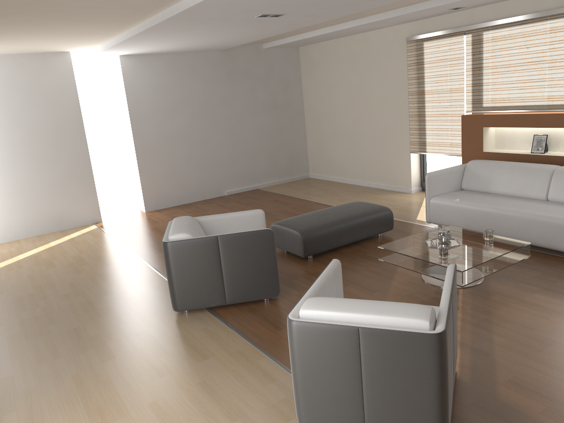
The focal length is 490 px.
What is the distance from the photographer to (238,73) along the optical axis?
8.67 meters

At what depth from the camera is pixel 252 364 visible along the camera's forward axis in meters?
3.25

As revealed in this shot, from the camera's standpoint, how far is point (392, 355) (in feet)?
7.24

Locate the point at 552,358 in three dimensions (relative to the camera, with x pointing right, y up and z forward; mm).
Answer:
(1655, -898, 2987)

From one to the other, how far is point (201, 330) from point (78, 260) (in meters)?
2.81

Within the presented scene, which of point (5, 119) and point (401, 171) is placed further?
point (401, 171)

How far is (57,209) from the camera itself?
7.38m

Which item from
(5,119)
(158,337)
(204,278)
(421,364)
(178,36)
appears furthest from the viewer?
(5,119)

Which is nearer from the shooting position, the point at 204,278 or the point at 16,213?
the point at 204,278

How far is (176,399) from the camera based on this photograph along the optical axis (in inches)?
116

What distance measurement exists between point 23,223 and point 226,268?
15.1 feet

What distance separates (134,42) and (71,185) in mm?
2548

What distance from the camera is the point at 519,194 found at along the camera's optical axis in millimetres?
5315

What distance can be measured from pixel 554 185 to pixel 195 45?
5.12 meters

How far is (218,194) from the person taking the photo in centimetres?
881

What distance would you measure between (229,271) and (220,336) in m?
0.56

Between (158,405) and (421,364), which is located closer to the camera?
(421,364)

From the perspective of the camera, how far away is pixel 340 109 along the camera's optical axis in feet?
28.3

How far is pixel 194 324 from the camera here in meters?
3.91

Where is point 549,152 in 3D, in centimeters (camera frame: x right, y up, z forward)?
(318, 70, 579)

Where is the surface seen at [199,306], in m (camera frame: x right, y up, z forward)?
(-0.69, -0.79, 4.06)

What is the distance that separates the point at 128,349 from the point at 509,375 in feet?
8.48

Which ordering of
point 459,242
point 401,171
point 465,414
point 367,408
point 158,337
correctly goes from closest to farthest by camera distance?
1. point 367,408
2. point 465,414
3. point 158,337
4. point 459,242
5. point 401,171
